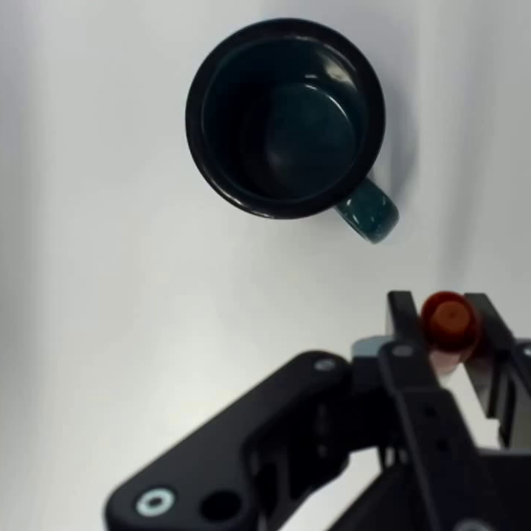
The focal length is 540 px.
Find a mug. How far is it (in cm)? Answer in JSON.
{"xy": [286, 115], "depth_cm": 35.9}
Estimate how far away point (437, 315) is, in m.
0.153
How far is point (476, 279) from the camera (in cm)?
38.0
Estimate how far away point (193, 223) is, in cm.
37.7
